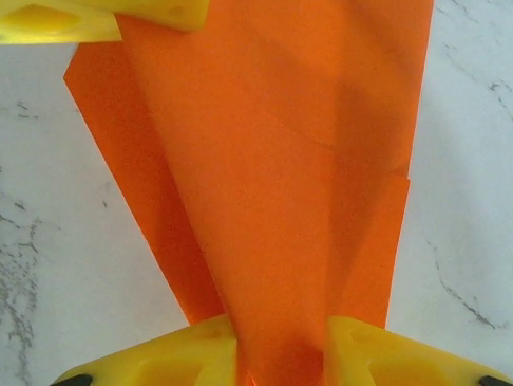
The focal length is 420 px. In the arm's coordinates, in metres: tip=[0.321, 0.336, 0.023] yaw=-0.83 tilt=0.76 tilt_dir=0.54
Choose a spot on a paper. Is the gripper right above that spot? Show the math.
Paper: at (286, 130)
Going straight down, the gripper lands at: (288, 336)
Gap right in the image ≈ 0.000 m
Gap up in the image ≈ 0.052 m
Image right, in the arm's axes = (cos(yaw), sin(yaw)) = (cos(-0.83), sin(-0.83)) = (0.675, -0.738)
Image up, in the arm's axes = (-sin(yaw), cos(yaw)) = (0.738, 0.675)
Move = gap right * image right + gap up * image up = 0.000 * (0.675, -0.738) + 0.052 * (0.738, 0.675) = (0.038, 0.035) m
Target = tip + move = (0.321, 0.336) + (0.038, 0.035) = (0.359, 0.371) m
Length of the move = sqrt(0.038^2 + 0.035^2) = 0.052 m
Lined up (within 0.02 m)? 0.052 >= 0.02, so no
